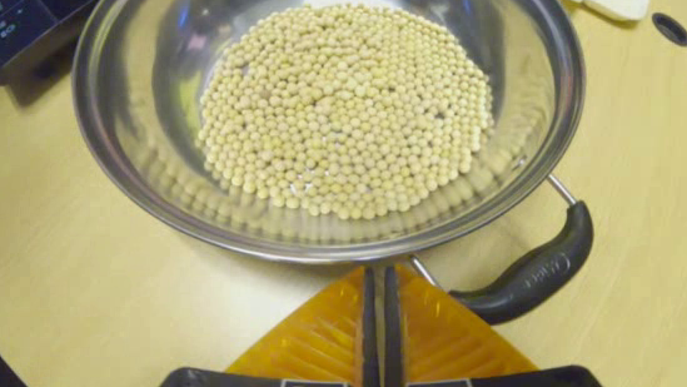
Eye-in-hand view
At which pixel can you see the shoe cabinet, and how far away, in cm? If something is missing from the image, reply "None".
None
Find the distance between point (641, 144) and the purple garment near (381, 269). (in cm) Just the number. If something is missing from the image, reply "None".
None
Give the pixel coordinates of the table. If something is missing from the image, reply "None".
(671, 219)
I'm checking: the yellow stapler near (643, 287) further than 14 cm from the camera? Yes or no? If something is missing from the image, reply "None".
None
